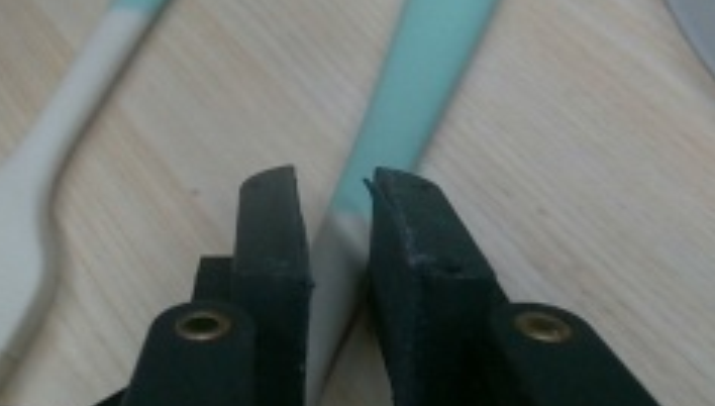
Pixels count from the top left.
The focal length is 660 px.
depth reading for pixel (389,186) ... 9.1 cm
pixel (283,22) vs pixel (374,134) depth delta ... 2.0 cm
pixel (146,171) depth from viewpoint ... 12.2 cm
